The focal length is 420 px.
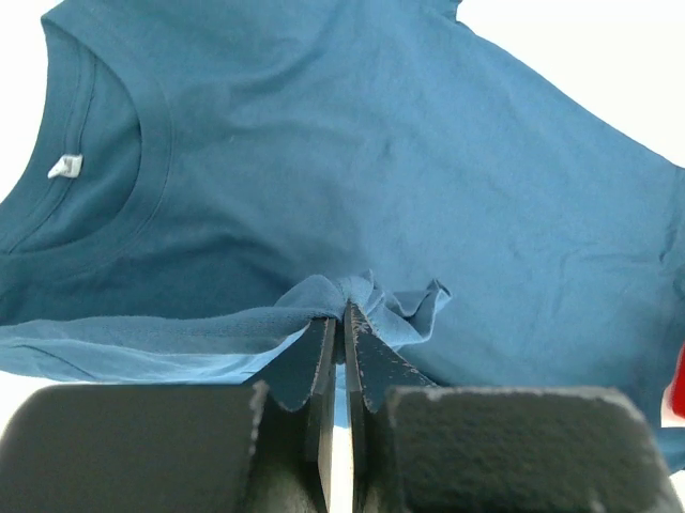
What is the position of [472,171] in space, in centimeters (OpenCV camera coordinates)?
(11.7, -8.5, 36.7)

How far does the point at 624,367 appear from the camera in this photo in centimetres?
43.8

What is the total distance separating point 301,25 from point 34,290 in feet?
0.841

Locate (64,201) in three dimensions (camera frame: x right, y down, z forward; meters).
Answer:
(-0.178, -0.043, 0.271)

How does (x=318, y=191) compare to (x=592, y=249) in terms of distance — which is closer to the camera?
(x=318, y=191)

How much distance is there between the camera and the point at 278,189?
1.021 ft

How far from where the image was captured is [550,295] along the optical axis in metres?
0.403

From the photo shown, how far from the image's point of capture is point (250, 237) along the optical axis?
30.9cm

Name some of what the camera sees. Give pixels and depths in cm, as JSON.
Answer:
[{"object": "white label", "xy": [65, 166], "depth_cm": 26.8}]

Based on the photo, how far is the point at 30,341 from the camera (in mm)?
231

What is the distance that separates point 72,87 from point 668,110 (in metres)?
0.559

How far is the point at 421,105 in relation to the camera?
13.61 inches

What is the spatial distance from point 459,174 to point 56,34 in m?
0.307

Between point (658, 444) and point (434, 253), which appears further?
point (658, 444)

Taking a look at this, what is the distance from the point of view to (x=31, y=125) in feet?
0.861

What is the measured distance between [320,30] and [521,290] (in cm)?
28.3

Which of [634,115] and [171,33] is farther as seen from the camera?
[634,115]

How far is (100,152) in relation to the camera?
0.272 meters
